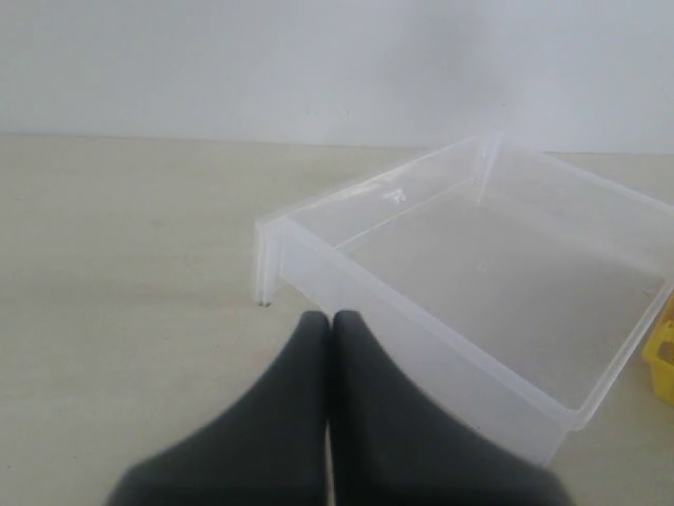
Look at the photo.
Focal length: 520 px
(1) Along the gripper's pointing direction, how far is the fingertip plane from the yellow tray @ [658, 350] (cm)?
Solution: approx. 19.9 centimeters
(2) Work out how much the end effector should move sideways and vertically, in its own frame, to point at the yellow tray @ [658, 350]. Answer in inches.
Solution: right: 8.5 inches and down: 5.0 inches
